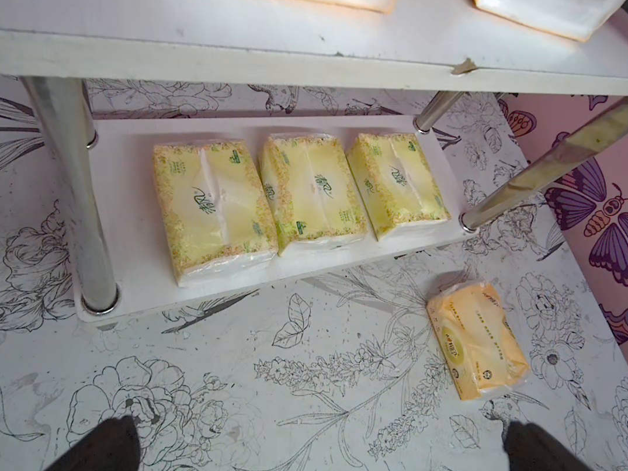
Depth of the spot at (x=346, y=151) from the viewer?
Somewhere near 50.2 centimetres.

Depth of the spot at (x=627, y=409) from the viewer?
Somewhere near 59.9 centimetres.

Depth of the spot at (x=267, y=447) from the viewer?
Somewhere near 40.4 centimetres.

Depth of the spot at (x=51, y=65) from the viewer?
Somewhere near 11.6 centimetres.

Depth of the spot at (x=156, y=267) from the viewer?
Somewhere near 37.3 centimetres.

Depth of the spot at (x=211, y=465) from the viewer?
Somewhere near 38.3 centimetres.

